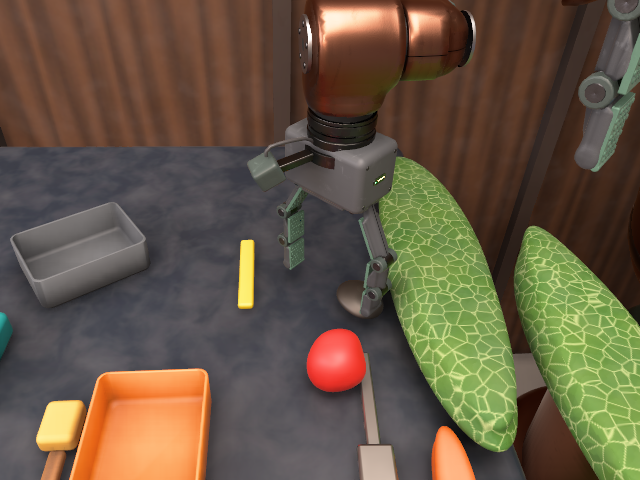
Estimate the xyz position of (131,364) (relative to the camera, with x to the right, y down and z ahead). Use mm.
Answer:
(-194, 128, 578)

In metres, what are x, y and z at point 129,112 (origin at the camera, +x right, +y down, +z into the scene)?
(-0.351, -0.235, 1.032)

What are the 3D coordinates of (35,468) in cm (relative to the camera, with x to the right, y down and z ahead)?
(-24.8, 19.9, 48.8)

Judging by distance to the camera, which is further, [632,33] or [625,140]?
[625,140]

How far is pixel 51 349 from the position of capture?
0.588 metres

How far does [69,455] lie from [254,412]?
16.7 centimetres

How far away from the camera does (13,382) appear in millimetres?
555

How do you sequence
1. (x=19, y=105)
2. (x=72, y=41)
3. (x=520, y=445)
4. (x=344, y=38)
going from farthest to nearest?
(x=520, y=445) → (x=19, y=105) → (x=72, y=41) → (x=344, y=38)

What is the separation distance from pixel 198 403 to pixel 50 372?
158 millimetres

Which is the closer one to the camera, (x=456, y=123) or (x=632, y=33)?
(x=632, y=33)

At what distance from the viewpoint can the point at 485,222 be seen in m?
1.267

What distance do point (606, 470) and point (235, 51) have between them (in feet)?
2.709

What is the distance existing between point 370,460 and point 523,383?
114.2 centimetres

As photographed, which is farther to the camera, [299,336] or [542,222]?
[542,222]

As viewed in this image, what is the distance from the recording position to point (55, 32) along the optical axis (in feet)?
3.057

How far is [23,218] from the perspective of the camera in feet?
2.485

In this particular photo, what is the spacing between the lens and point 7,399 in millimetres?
540

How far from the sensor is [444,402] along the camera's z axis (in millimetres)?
509

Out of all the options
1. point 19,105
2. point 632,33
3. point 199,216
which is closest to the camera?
point 632,33

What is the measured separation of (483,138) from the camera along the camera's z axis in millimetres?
1127

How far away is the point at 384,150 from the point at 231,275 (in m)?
0.279

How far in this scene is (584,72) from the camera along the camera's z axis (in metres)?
1.054

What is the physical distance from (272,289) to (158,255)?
158 mm
